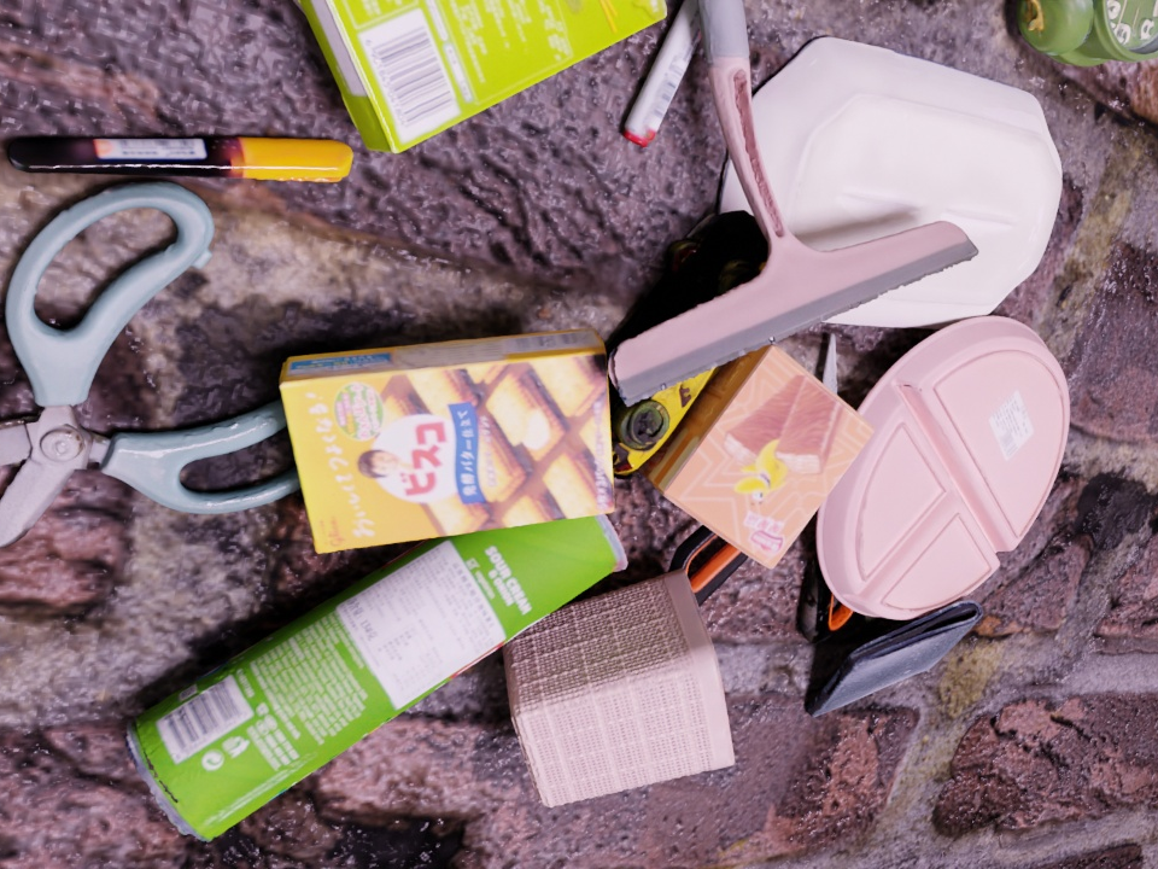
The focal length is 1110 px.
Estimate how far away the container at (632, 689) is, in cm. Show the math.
Edge pixels: (510, 713), (717, 665)
Real span ≈ 12.0 cm
Apparent span = sqrt((717 - 510)^2 + (713 - 665)^2) = 212 px
Distance = focal length * real span / apparent span = 1110 * 12.0 / 212 = 62.8 cm
